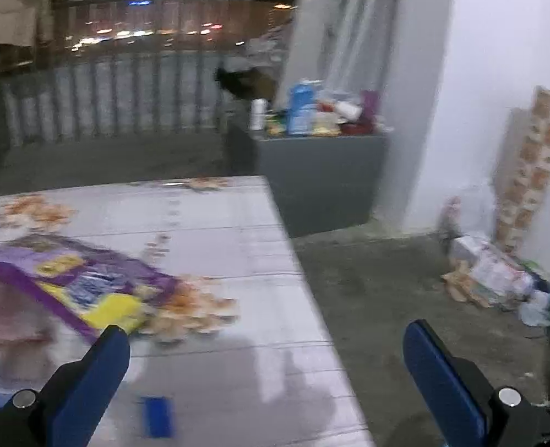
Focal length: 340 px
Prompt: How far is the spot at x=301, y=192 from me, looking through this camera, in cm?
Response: Roughly 121.7 centimetres from the viewpoint.

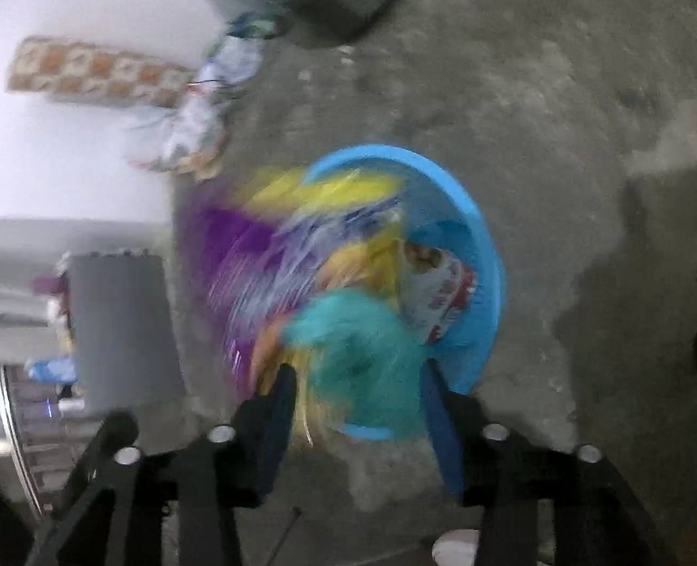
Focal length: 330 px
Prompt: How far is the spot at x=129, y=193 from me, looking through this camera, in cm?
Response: Roughly 102.7 centimetres from the viewpoint.

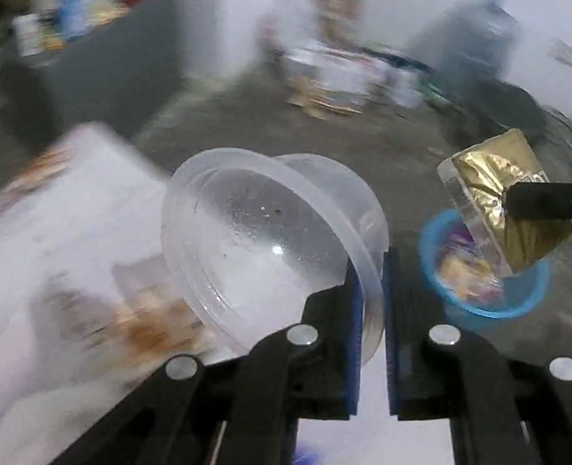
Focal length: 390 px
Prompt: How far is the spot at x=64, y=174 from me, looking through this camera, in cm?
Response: Roughly 40.4 centimetres from the viewpoint.

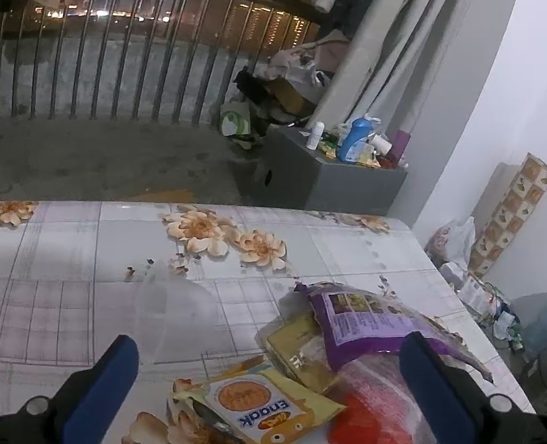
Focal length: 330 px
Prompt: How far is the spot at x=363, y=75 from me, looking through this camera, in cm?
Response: Roughly 133.9 centimetres from the viewpoint.

